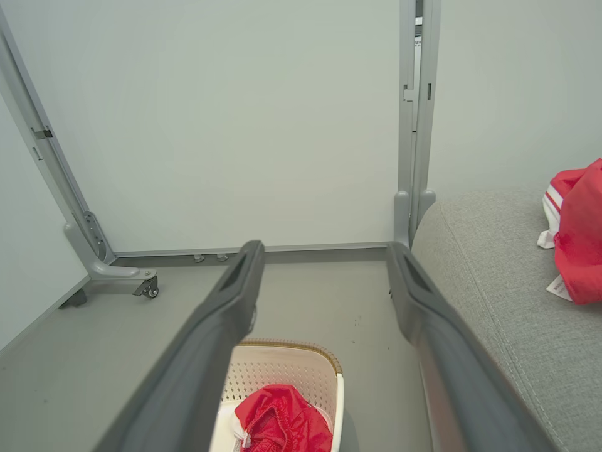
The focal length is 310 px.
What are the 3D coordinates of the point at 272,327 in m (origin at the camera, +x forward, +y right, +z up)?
(0.771, -0.071, -0.253)

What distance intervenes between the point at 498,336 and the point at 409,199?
572 millimetres

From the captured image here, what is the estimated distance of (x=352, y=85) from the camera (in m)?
0.72

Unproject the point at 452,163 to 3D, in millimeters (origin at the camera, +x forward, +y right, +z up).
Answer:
(761, 382, 158)

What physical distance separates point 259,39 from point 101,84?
433 millimetres

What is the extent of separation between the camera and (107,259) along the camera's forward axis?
3.414ft

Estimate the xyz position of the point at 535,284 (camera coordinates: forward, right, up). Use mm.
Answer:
(301, 239, -60)

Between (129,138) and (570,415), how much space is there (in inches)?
39.48

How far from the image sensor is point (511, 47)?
62.8 centimetres

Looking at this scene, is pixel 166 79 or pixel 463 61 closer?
pixel 463 61

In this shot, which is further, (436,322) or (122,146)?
(122,146)

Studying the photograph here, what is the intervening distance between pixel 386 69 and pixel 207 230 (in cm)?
66.8

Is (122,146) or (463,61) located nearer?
(463,61)

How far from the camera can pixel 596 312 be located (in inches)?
9.87

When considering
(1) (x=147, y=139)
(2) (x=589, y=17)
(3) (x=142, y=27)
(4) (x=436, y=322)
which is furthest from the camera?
(1) (x=147, y=139)

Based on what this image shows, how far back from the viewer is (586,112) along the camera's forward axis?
25.93 inches

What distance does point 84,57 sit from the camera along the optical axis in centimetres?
76.9

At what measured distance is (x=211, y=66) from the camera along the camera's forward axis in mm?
741

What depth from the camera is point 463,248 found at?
401mm

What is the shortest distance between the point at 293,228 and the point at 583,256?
70.4cm

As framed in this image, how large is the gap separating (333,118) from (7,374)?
3.372ft

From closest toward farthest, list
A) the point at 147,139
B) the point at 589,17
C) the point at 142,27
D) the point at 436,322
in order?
the point at 436,322
the point at 589,17
the point at 142,27
the point at 147,139

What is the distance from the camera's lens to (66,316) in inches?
36.51
